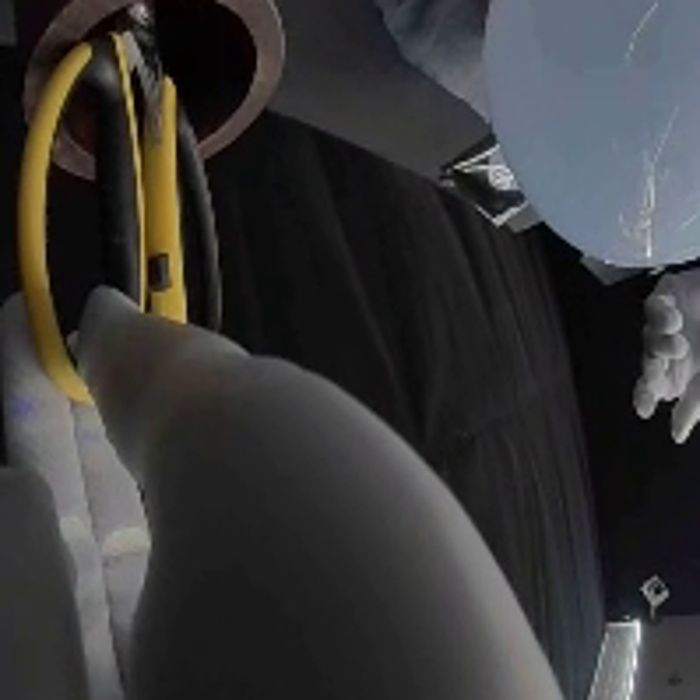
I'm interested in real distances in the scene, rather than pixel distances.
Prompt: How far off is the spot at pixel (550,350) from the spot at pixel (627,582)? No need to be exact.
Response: Approx. 140 cm

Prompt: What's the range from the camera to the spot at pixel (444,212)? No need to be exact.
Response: Approx. 149 cm

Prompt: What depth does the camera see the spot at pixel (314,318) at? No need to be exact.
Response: Approx. 82 cm

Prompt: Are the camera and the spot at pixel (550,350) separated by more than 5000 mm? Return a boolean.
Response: False

